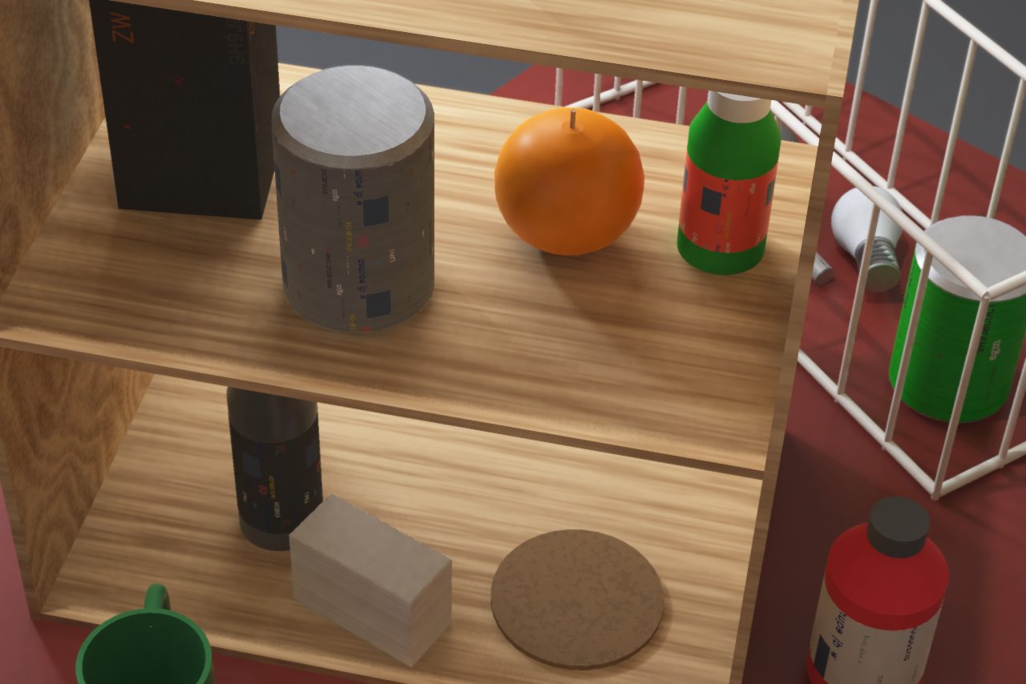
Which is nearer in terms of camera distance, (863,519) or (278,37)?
(863,519)

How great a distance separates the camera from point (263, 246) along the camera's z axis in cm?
103.6

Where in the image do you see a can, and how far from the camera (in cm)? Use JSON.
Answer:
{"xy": [956, 318], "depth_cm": 120.3}

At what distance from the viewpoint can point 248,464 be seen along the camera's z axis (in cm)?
112.6

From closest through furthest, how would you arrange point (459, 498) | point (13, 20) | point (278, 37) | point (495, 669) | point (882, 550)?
1. point (13, 20)
2. point (882, 550)
3. point (495, 669)
4. point (459, 498)
5. point (278, 37)

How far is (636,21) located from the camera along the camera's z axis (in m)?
0.82

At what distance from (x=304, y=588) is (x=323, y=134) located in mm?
308

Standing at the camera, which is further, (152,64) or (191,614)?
(191,614)

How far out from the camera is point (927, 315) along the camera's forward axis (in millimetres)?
1216

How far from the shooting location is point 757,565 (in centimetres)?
98.2

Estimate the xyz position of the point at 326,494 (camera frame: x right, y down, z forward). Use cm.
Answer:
(-10.8, 8.9, 120.3)

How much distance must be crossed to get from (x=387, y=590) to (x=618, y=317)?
199 mm

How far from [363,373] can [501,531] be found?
24.0 cm

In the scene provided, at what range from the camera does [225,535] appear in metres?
1.18

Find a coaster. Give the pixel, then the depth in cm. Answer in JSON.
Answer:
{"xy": [577, 599], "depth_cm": 114.7}

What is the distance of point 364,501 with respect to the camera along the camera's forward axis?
120.0cm

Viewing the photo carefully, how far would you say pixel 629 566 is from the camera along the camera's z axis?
116.5 cm

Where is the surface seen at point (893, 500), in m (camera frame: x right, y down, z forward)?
(0.193, 0.080, 1.051)

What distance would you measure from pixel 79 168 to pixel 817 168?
43.4 centimetres
